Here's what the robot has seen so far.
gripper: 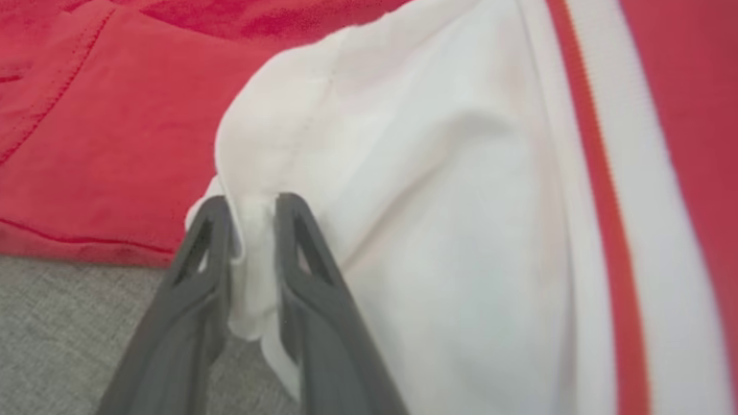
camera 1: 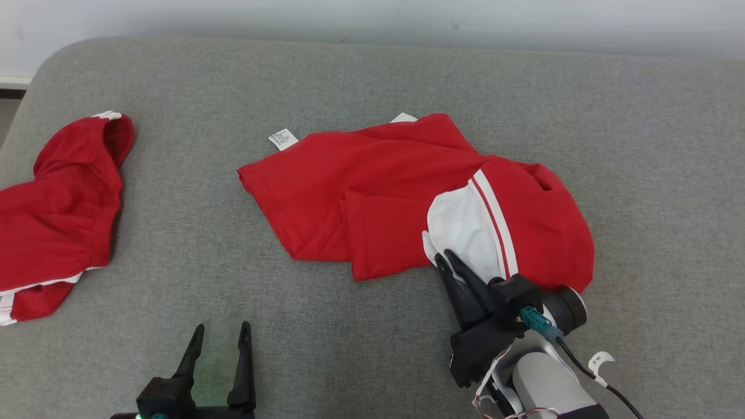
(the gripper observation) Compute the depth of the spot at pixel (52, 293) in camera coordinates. About 11.1cm.
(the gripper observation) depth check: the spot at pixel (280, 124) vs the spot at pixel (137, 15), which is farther The spot at pixel (137, 15), by depth.
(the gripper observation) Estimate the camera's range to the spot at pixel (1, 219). I'd say 11.1cm.
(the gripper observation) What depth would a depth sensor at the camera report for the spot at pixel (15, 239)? It's roughly 11.2cm from the lens.
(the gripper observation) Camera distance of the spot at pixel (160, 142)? Approximately 12.8cm.
